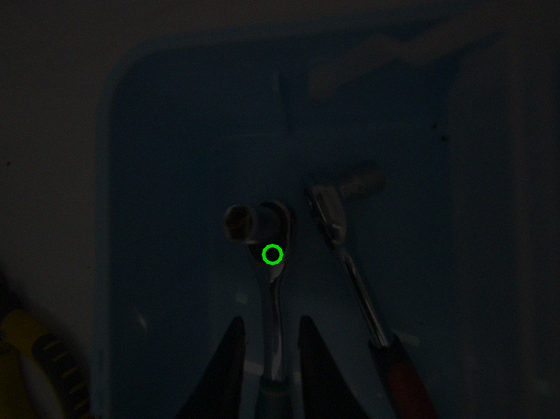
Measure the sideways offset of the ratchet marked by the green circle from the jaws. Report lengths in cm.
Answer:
right: 0.3
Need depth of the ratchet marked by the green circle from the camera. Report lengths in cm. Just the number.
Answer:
12.0
